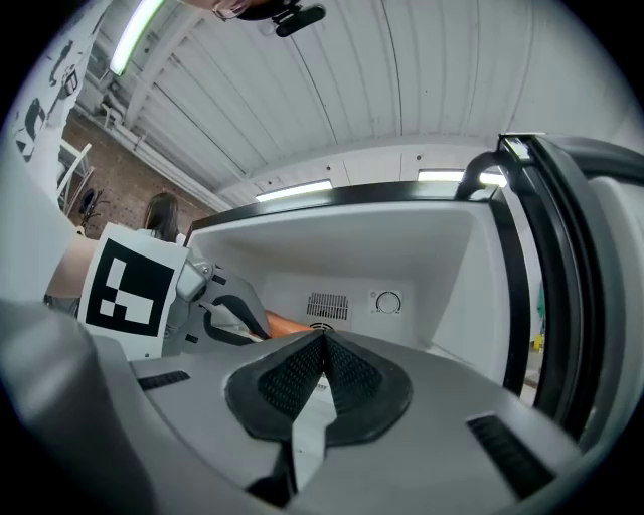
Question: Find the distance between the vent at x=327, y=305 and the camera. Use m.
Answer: Approx. 0.309 m

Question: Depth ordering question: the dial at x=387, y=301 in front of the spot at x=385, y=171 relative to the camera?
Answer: Yes

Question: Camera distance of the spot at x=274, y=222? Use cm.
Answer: Approx. 14.3 cm

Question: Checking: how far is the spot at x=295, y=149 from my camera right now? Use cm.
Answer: Approx. 167.2 cm

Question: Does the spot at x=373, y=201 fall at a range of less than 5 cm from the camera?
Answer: No

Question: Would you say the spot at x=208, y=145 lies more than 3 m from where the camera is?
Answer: No

